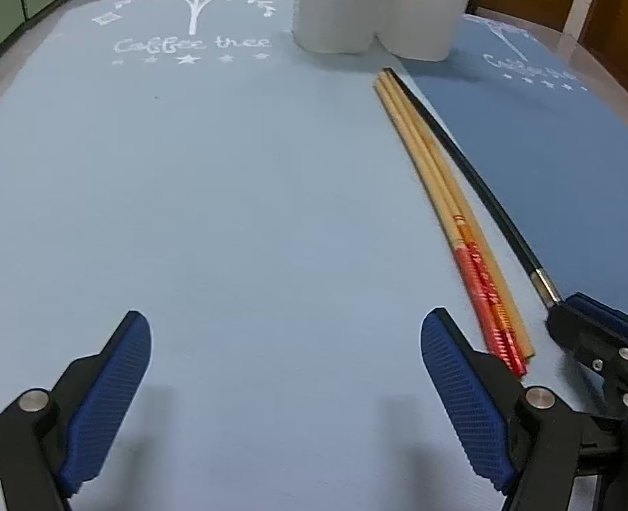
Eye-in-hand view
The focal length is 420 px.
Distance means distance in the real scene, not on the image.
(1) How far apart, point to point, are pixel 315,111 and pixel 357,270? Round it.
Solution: 12 cm
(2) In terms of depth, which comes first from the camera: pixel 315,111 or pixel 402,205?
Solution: pixel 402,205
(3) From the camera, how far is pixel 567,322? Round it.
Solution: 16 cm
